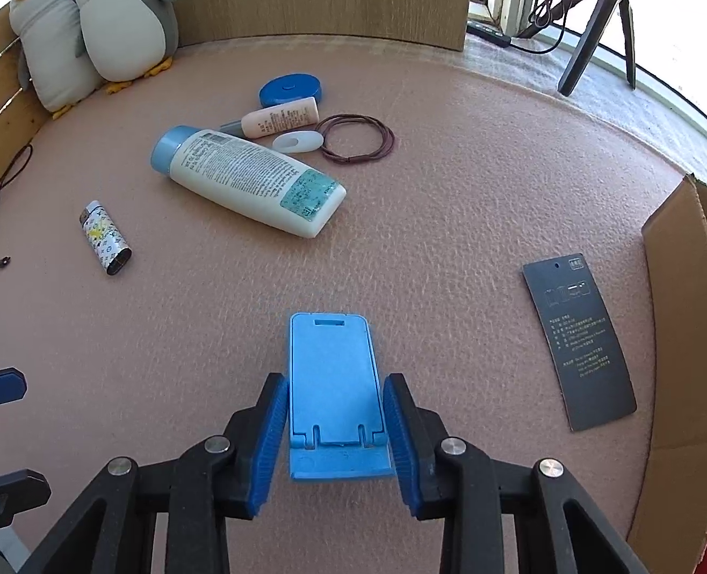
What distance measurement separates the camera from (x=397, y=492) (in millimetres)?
124

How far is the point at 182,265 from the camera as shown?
17.8cm

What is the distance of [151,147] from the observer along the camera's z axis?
23.3cm

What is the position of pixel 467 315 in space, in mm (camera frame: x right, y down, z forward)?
(56, 14, 156)

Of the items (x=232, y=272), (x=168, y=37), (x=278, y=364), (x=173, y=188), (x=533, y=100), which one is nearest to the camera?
(x=278, y=364)

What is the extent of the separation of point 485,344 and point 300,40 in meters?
0.36

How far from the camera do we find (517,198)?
18.4cm

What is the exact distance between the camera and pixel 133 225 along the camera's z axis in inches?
7.71

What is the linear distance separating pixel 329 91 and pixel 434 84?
9.0 centimetres

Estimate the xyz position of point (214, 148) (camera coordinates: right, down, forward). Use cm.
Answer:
(-8.4, -8.6, 17.9)

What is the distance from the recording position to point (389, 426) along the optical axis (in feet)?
0.33

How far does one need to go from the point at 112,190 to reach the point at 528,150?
0.33 metres

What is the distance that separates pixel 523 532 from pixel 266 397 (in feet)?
0.28

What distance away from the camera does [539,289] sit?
157mm

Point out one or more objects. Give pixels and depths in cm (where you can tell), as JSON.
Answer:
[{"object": "blue round lid", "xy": [290, 89], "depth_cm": 22.5}, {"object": "tripod", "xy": [601, 16]}, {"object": "black card", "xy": [580, 344], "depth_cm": 14.5}, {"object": "pink mat", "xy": [440, 226], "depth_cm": 17.8}, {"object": "light blue phone stand", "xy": [333, 371], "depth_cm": 12.6}, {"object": "open cardboard box", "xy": [682, 301]}]

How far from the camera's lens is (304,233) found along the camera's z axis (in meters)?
0.17

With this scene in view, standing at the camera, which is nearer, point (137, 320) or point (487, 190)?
point (137, 320)

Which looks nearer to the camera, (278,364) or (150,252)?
(278,364)
